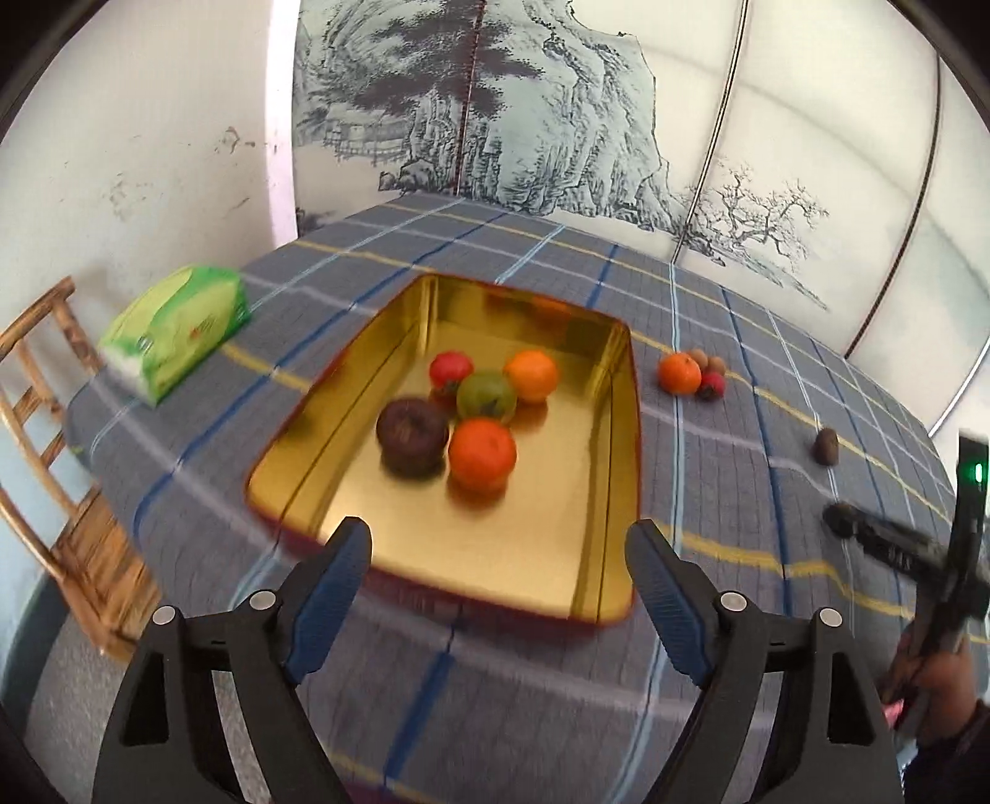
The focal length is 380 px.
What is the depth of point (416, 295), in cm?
29.1
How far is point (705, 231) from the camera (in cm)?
63.0
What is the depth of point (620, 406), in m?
0.252
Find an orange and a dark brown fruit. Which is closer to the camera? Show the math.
Orange: at (534, 375), depth ≈ 25.5 cm
Dark brown fruit: at (410, 428), depth ≈ 21.0 cm
Comparison: 21.0 < 25.5
Closer: dark brown fruit
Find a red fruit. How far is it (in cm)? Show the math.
Position in the image: (448, 367)
Edges: (434, 388), (463, 353)
Span in pixels = sqrt((463 - 434)^2 + (388 - 353)^2) = 45 px
Physical span ≈ 3.1 cm
Distance = focal length * physical span / span in pixels = 380 * 3.1 / 45 = 26.2 cm
